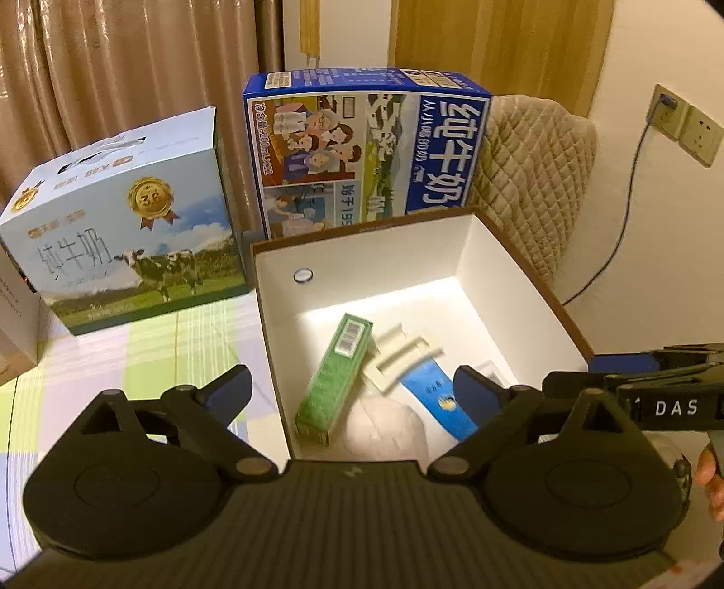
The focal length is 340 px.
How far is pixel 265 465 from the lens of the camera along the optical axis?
0.06 meters

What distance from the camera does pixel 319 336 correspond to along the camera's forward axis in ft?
1.21

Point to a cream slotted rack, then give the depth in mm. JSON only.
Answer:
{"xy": [403, 358], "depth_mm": 327}

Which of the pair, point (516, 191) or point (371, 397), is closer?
point (371, 397)

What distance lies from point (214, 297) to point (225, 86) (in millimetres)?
957

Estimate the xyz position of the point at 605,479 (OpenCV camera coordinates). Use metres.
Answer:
(0.050, 0.038, 0.045)

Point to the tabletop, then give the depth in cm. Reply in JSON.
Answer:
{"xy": [136, 362], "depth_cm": 33.3}

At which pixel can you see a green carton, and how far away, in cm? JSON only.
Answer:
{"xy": [335, 376], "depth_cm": 28.0}

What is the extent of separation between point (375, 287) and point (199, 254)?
203 millimetres

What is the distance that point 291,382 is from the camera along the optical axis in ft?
1.08

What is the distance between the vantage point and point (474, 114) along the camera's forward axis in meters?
0.34

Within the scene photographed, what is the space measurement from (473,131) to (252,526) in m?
0.42

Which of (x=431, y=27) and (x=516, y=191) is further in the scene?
(x=516, y=191)

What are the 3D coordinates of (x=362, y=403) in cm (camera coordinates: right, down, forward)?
(0.7, 10.0, 28.4)

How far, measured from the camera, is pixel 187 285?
1.182ft

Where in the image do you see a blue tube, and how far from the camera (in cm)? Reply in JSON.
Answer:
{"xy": [439, 403], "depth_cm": 31.3}

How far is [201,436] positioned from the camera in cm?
6.9

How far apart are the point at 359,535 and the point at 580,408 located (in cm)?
6.8

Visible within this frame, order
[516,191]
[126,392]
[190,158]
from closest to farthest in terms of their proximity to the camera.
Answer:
[190,158]
[126,392]
[516,191]

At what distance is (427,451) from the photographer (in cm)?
27.6

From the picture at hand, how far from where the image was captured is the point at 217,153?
26.9 centimetres
